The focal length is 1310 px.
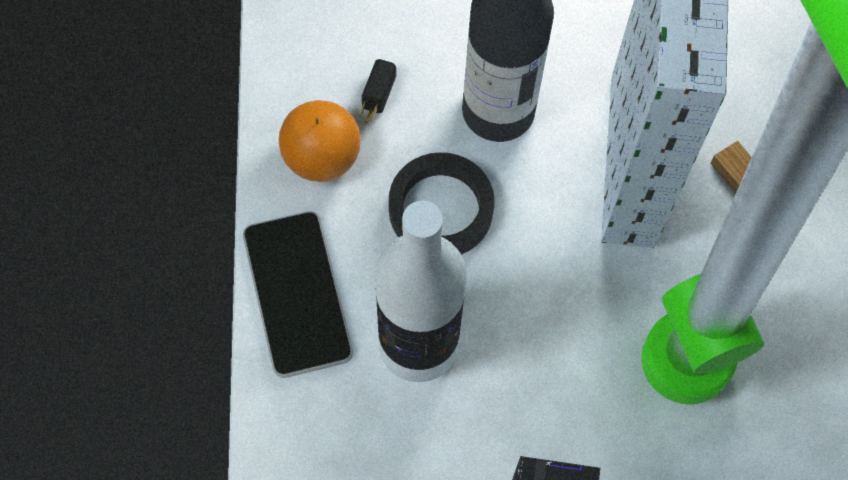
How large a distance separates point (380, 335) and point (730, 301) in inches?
12.88

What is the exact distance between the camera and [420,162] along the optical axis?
1.302 m

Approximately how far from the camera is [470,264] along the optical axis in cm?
128.7

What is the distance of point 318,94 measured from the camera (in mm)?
1357

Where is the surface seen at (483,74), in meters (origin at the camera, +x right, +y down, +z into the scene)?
(0.056, -0.155, 1.227)

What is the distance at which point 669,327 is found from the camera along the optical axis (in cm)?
122.8

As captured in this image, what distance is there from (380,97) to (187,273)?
0.981 metres

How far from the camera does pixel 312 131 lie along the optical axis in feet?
4.127

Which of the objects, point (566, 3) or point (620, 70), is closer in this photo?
point (620, 70)

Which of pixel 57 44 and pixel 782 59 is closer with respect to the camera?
pixel 782 59

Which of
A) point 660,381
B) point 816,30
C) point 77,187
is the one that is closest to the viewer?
point 816,30

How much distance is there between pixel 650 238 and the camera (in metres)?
1.274

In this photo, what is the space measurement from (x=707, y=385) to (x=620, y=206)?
183mm

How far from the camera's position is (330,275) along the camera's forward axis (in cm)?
127.2

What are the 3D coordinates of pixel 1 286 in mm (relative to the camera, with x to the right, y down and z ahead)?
(-711, 78, 2202)

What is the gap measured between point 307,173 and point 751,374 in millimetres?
468

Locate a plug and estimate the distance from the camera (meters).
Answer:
(378, 88), 1.327 meters

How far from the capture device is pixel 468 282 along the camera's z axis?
1280 mm
